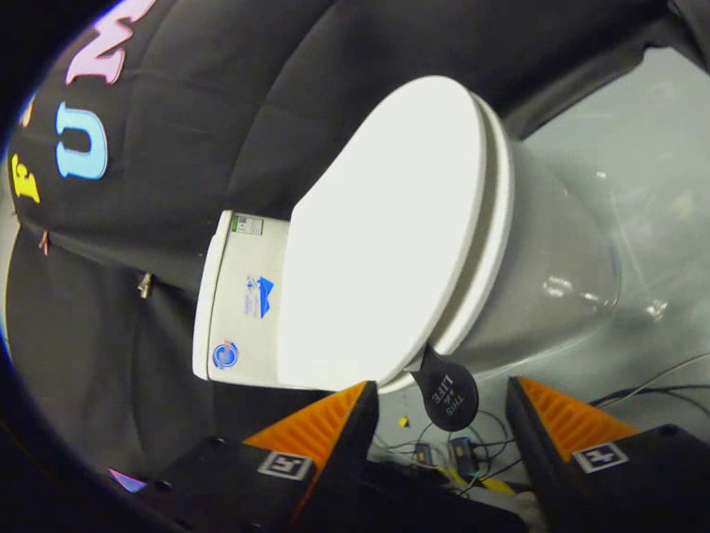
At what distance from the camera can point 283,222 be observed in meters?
0.623

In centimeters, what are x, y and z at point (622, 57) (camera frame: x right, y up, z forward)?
(50.5, 52.1, 30.1)

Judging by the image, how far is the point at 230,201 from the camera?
0.849 meters

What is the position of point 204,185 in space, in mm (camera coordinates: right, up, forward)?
(-445, 250, 781)

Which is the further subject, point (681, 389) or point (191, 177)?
point (191, 177)

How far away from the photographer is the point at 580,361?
38.4 centimetres

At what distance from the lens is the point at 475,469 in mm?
480

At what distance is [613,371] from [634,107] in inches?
21.32

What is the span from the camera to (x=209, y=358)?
444 millimetres

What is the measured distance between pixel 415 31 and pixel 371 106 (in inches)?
8.23

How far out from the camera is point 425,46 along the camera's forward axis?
422mm

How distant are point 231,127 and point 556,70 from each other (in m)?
0.731

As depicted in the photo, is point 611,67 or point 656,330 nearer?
point 656,330

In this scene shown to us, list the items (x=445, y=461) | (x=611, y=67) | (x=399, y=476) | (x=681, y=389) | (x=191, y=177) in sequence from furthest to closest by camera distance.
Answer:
(x=191, y=177), (x=399, y=476), (x=445, y=461), (x=611, y=67), (x=681, y=389)

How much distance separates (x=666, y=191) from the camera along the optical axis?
26.8 centimetres

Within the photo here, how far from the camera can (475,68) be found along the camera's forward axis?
45.2 cm

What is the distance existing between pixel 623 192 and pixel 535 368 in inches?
15.68
